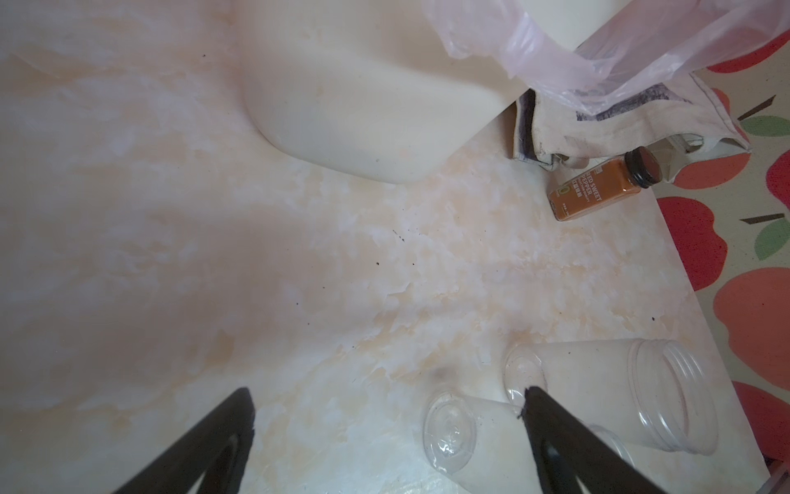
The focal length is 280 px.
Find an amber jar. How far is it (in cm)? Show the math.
Position in the image: (626, 173)
Opposite edges: (596, 166), (611, 202)
Size in the image = √((611 − 596)² + (202 − 166)²) = 39 px
Real size ≈ 4.3 cm
Distance = focal length × real size ÷ size in the image = 280 × 4.3 ÷ 39 = 30.9 cm
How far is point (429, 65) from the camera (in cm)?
14.3
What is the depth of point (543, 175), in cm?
39.6
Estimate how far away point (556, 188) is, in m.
0.397
